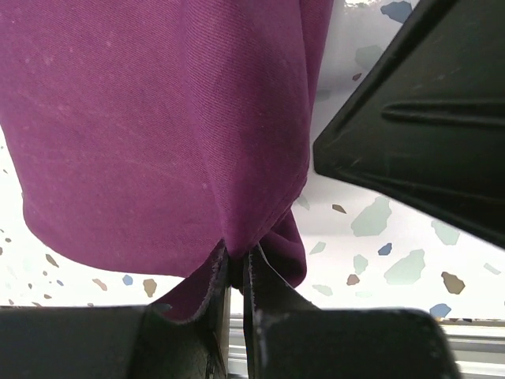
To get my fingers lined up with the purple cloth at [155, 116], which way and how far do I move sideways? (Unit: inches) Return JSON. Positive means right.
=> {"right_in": -1.5}
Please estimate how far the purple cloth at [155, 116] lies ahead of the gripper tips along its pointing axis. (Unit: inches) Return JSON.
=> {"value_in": 1.4}
